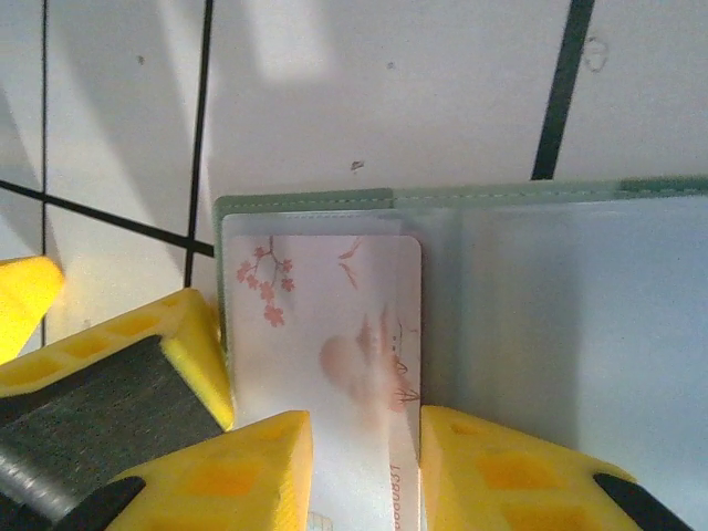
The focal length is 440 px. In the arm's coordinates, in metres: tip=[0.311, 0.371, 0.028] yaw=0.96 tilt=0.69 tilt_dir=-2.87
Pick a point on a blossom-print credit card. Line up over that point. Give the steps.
Blossom-print credit card: pixel (332, 321)
Going straight down, the gripper lands at: (391, 413)
Offset right in the image ≈ -0.016 m
Offset up in the image ≈ 0.021 m
Image right, in the arm's axes = (cos(yaw), sin(yaw)) = (cos(0.96), sin(0.96)) = (0.574, 0.819)
Image up, in the arm's axes = (-sin(yaw), cos(yaw)) = (-0.819, 0.574)
Move = offset right · image right + offset up · image up = -0.016 · (0.574, 0.819) + 0.021 · (-0.819, 0.574) = (-0.026, -0.001) m
New position = tip + move = (0.311, 0.371) + (-0.026, -0.001) = (0.285, 0.370) m
Length of the move = √((-0.026)² + (-0.001)²) = 0.026 m
Lined up before the move (within 0.02 m)? 0.026 ≥ 0.02, so no
